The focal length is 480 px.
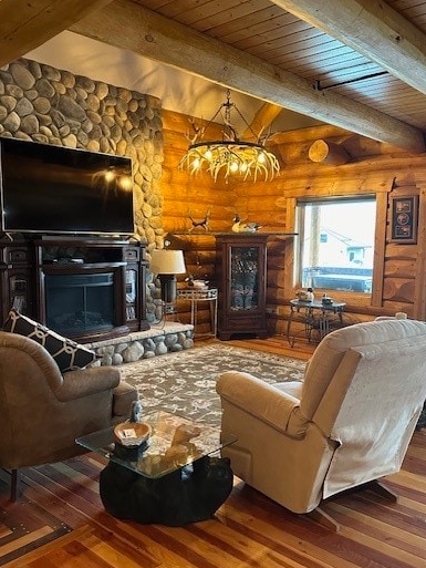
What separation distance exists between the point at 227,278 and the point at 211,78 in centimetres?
339

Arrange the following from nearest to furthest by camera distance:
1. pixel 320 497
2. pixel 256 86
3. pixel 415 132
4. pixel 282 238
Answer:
pixel 320 497, pixel 256 86, pixel 415 132, pixel 282 238

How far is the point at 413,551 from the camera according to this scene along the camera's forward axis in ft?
7.12

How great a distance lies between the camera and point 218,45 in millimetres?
3462

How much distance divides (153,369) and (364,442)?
3.02 metres

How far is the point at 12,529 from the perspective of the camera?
7.48ft

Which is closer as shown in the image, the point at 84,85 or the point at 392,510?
the point at 392,510

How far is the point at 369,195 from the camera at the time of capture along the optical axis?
20.3 feet

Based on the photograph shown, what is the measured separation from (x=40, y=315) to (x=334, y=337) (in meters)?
3.34

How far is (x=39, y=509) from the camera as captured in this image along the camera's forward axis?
2451 millimetres

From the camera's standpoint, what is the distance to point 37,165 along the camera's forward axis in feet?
15.6

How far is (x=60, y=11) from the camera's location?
1577 millimetres

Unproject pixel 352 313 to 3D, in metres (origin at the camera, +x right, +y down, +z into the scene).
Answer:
(1.87, 0.40, 6.40)

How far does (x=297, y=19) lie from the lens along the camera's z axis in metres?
3.09

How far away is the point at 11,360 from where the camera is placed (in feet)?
7.61

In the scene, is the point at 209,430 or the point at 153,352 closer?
the point at 209,430

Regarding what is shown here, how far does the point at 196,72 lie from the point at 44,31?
1.94 m

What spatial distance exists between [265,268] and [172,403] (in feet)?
10.6

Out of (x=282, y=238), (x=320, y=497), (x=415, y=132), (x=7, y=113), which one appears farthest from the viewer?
(x=282, y=238)

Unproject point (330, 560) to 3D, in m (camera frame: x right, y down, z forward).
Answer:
(0.52, 1.22, 2.10)

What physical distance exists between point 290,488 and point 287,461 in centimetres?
13

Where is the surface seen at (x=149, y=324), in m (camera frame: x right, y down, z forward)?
(-0.79, 0.51, 5.99)

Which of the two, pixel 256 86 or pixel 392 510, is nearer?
pixel 392 510
